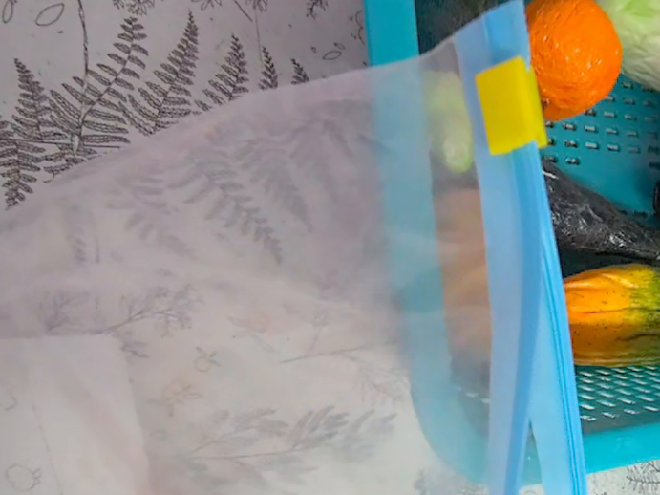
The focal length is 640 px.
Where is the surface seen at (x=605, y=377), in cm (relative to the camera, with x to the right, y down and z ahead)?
(13.4, 5.9, 28.9)

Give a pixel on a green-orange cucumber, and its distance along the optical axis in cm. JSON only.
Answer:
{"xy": [646, 312], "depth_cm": 28.6}

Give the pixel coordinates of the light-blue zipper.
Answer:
[522,373]

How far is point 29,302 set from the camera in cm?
26.9

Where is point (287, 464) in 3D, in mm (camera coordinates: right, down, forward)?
(-17, 88, 277)

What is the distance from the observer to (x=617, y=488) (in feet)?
1.034

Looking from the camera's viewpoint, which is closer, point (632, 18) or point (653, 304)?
point (653, 304)

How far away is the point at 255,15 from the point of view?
1.043 feet

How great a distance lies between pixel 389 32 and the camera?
212 mm

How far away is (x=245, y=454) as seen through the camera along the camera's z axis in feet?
0.899

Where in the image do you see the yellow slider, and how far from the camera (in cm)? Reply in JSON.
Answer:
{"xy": [506, 105], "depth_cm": 11.7}

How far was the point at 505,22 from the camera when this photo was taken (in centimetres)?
12.0

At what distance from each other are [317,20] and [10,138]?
0.438ft

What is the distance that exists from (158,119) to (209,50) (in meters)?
0.037

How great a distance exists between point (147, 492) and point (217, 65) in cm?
16.8

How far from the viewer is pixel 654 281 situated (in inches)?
11.46

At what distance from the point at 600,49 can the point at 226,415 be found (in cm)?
22.7

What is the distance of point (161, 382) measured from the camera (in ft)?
0.891
